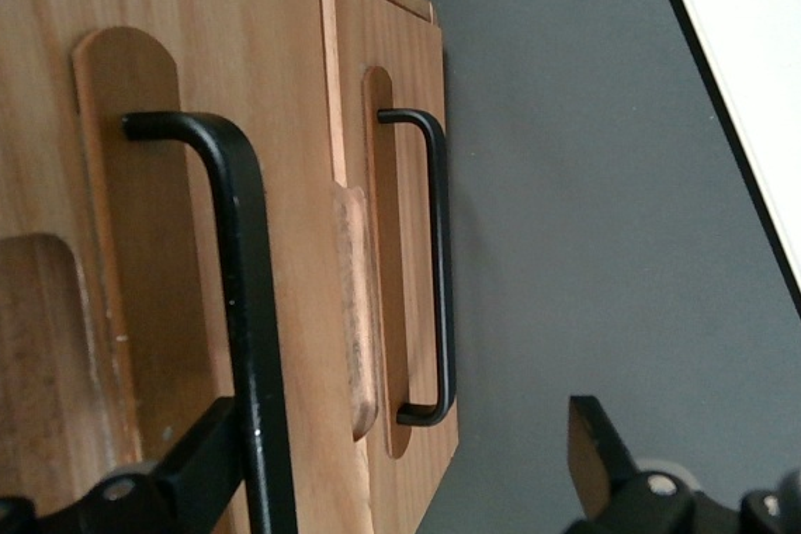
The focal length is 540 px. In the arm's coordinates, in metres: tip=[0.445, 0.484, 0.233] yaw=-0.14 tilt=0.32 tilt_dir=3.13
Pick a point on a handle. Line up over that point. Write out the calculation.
Handle: at (411, 415)
Spot straight below the gripper: (536, 235)
Offset right in the picture ≈ -0.047 m
Offset up in the picture ≈ -0.076 m
Picture right, in the arm's axes = (cos(yaw), sin(yaw)) = (cos(-0.14), sin(-0.14)) = (0.990, -0.140)
Picture up, in the arm's axes = (-sin(yaw), cos(yaw)) = (0.140, 0.990)
Move = offset right * picture right + offset up * picture up = -0.047 * (0.990, -0.140) + (-0.076) * (0.140, 0.990) = (-0.057, -0.069) m
New position = tip + move = (0.445, 0.484) + (-0.057, -0.069) = (0.388, 0.415) m
Length of the move = sqrt((-0.057)^2 + (-0.069)^2) = 0.089 m
Lined up before the move (within 0.02 m)? 0.089 >= 0.02, so no
